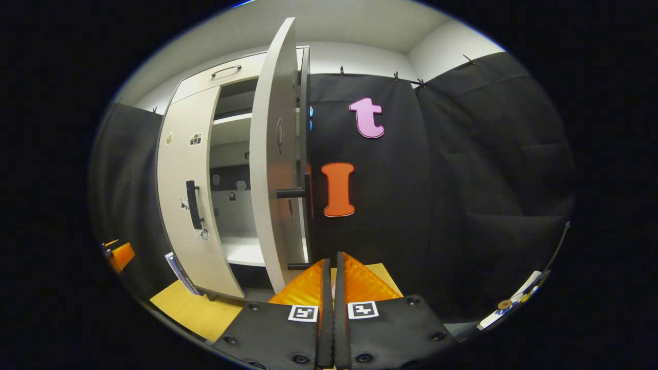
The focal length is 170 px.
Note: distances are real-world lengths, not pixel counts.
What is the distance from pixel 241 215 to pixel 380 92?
66.7 centimetres

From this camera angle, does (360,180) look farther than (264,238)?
Yes

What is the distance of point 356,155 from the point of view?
487 mm

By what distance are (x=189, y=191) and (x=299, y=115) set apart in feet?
0.64

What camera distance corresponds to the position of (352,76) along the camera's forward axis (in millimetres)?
480

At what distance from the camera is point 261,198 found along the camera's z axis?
0.07m

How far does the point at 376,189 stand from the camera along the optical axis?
1.651 feet

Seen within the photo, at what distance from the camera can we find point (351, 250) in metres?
0.51

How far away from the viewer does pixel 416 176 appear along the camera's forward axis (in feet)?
1.71

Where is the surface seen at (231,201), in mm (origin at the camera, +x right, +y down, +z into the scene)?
(-290, 41, 422)

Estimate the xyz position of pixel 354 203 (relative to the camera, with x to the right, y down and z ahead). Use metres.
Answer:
(0.075, 0.051, 0.497)

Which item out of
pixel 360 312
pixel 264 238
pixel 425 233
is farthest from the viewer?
pixel 425 233

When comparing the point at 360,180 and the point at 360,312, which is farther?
the point at 360,180

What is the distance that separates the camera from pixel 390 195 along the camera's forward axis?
51.2cm

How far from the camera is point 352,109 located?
471 millimetres

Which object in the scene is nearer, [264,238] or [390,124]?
[264,238]

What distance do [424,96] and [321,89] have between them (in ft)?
1.42

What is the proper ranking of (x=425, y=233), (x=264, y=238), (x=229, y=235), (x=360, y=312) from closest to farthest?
(x=360, y=312), (x=264, y=238), (x=229, y=235), (x=425, y=233)

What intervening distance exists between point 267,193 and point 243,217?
43.2 cm

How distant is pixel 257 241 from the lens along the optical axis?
0.37 metres

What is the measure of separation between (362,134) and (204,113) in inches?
16.92

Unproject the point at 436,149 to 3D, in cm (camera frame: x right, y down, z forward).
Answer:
(39.9, -16.8, 50.6)

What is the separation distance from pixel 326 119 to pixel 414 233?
0.54 metres
